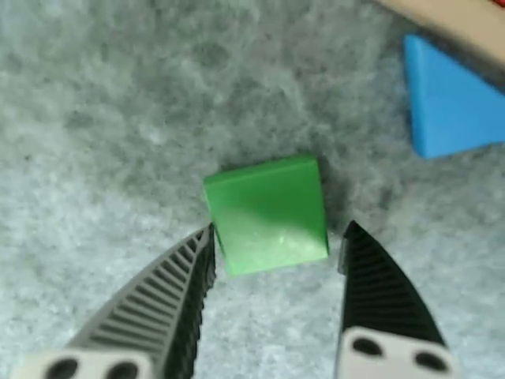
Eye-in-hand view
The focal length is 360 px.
x, y, z in inches of the green square relative to the camera (x forward, y right, z down)?
(4.6, 0.3, 0.3)
Determine the 3D coordinates of the blue triangle in the camera frame, defined as x forward, y right, z down, and express them in inches.
(4.2, 2.5, -0.9)
